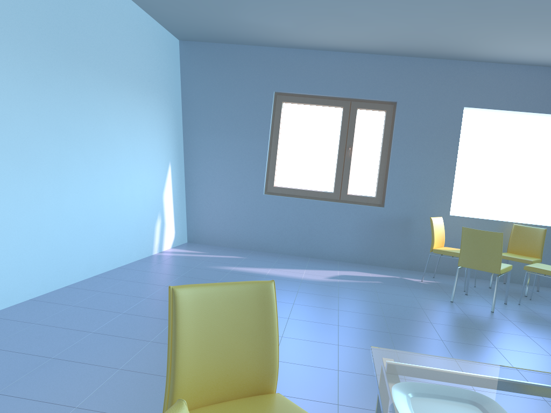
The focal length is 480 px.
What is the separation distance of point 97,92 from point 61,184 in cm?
89

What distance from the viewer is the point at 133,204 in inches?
178

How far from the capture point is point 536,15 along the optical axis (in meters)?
3.89

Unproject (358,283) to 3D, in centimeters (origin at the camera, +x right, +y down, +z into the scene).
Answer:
(82, 76, 472)

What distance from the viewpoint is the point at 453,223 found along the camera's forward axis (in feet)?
18.5

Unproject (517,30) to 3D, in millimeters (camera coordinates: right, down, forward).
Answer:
(2172, -1583, 4286)

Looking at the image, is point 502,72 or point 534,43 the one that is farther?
point 502,72

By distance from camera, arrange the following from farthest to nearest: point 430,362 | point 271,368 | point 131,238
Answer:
point 131,238 → point 271,368 → point 430,362

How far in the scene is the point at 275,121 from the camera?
588 centimetres

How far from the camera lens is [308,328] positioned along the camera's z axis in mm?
3216

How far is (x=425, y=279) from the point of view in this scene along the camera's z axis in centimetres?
526

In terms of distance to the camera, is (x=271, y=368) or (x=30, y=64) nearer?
(x=271, y=368)

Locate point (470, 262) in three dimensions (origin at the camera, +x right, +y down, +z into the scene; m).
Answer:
(1.75, 0.51, 4.29)

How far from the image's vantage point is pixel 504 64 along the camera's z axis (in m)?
5.44

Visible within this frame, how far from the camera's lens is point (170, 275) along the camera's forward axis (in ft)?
14.1

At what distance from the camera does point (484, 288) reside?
512 centimetres

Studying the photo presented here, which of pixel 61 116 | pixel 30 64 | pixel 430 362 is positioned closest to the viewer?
pixel 430 362

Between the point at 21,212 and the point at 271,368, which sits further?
the point at 21,212

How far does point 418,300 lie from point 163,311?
2.31 meters

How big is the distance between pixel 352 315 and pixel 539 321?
1.68m

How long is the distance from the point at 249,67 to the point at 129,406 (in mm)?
4601

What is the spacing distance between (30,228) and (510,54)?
484 cm

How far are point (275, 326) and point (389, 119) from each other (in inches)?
184
